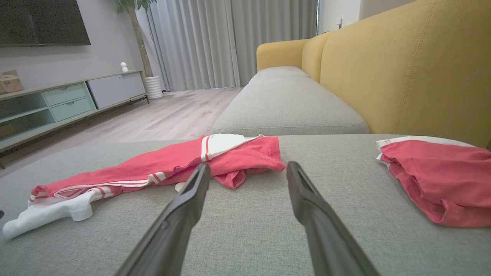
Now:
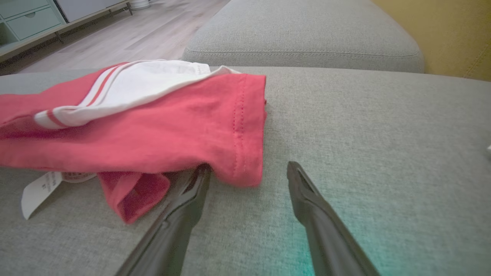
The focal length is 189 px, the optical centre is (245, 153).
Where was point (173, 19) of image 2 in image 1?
[184, 106]
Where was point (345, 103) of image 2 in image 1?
[314, 148]
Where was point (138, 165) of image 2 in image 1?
[238, 165]
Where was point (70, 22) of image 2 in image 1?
[99, 109]
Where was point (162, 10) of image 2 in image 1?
[174, 100]
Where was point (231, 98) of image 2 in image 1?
[266, 145]
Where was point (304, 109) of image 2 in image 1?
[294, 151]
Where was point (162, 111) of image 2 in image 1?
[241, 150]
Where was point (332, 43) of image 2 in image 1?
[307, 121]
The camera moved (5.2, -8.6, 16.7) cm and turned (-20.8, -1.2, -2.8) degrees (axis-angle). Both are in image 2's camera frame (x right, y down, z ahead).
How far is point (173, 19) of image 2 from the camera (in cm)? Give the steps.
In image 1: (184, 106)
Lens distortion: small
Without the rotation = (184, 106) rotated by (20.8, 1.2, 2.8) degrees = (182, 19)
Parallax in x = 182 - 173 = 9 px, too small to triangulate
Depth ≈ 200.6 cm
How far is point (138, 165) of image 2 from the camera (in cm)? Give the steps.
In image 1: (238, 165)
Lens distortion: small
Without the rotation = (238, 165) rotated by (20.8, 1.2, 2.8) degrees = (243, 94)
Parallax in x = 243 - 138 = 105 px
Pixels from centre = 243 - 245 = -2 px
Depth = (focal length · move right - pixels from centre · move ahead) / parallax = (189 · 5.2 - (-2) · 16.7) / 105 = (982.8 - (-33.4)) / 105 = 1016.2 / 105 = 9.7 cm
